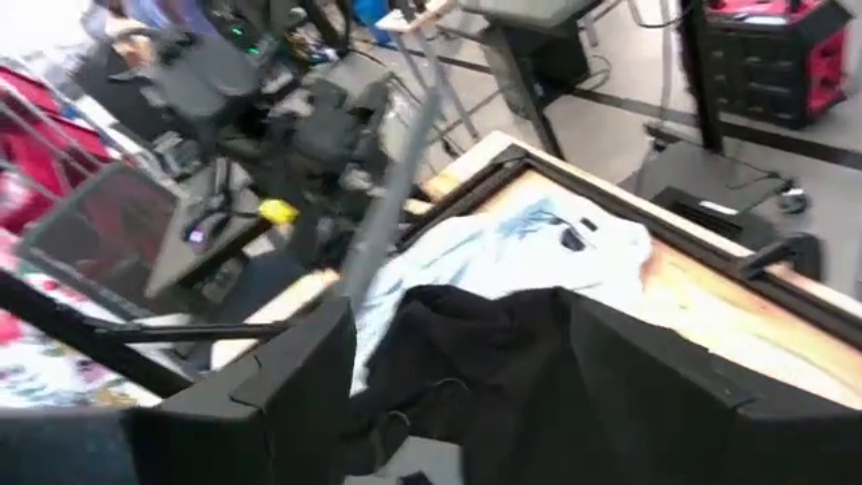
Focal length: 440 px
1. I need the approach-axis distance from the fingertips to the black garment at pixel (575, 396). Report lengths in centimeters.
27.3
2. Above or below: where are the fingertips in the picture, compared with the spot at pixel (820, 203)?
below
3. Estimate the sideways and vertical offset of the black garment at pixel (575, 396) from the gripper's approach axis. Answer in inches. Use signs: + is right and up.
5.7, -10.0
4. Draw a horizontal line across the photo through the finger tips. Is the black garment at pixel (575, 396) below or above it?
below
